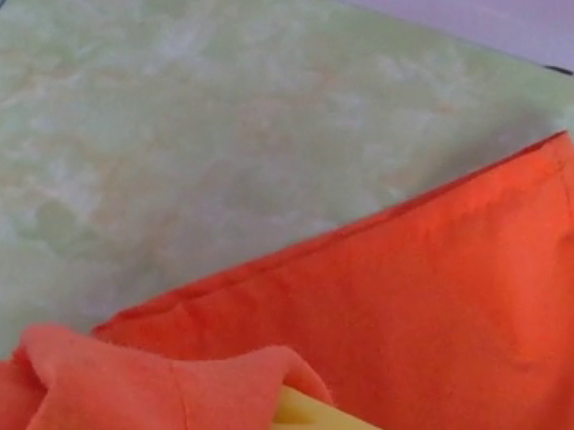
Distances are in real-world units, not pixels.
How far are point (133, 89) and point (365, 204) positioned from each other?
6.29 inches

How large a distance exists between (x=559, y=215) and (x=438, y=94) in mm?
99

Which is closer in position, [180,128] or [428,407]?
[428,407]

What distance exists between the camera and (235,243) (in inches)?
14.85

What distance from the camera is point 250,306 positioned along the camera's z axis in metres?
0.362

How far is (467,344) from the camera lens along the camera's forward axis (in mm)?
363

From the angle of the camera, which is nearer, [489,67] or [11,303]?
[11,303]

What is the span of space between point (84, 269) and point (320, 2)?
22.9 centimetres

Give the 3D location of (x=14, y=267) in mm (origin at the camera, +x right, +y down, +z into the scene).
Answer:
(-154, 30, 366)

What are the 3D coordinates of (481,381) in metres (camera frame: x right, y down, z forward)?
(0.098, 0.084, 0.357)

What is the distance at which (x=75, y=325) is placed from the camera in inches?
14.06

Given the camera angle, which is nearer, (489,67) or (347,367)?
(347,367)

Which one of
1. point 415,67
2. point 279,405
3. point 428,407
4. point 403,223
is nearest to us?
point 279,405

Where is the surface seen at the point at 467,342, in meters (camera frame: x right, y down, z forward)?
(0.093, 0.066, 0.363)

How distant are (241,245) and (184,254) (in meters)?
0.033

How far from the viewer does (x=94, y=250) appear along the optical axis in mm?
372

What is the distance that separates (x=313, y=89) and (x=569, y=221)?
164 mm

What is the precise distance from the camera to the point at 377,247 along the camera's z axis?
378mm

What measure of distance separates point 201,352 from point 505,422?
0.156 m

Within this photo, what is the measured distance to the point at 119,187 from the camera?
15.18 inches

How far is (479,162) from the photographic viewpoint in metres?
0.401

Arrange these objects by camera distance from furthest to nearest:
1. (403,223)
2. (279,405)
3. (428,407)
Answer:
(403,223), (428,407), (279,405)

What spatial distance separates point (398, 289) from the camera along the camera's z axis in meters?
0.370
